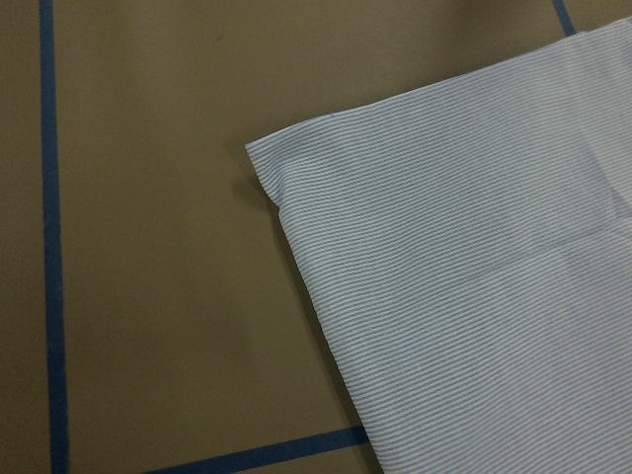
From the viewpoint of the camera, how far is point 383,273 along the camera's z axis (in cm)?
28.9

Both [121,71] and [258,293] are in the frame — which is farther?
[121,71]

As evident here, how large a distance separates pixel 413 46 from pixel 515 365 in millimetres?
236

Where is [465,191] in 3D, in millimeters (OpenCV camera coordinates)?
(101, -33, 312)

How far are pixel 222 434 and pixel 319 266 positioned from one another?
0.365ft

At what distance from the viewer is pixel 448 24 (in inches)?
13.89

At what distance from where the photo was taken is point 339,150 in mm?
312

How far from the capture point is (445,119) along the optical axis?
12.88 inches

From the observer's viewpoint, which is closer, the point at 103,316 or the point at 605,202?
the point at 103,316

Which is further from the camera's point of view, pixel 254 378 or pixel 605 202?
pixel 605 202

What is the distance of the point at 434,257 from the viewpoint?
295 millimetres

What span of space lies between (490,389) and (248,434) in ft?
0.47

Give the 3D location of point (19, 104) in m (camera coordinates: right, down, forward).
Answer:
(-0.197, -0.090, 0.304)

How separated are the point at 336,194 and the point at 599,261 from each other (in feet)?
0.59

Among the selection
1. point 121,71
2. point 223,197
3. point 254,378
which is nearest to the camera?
point 254,378

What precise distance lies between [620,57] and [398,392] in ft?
1.03

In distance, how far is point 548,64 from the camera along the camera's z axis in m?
0.35

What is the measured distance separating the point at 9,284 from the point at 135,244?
7.5 centimetres

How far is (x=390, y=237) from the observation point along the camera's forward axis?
0.973 feet

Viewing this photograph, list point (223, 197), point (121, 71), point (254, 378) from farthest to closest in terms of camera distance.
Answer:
point (121, 71) > point (223, 197) > point (254, 378)

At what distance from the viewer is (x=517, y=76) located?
344mm

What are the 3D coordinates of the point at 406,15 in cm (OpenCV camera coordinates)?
(6.9, -17.2, 35.2)

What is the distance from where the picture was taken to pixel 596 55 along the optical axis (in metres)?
0.36
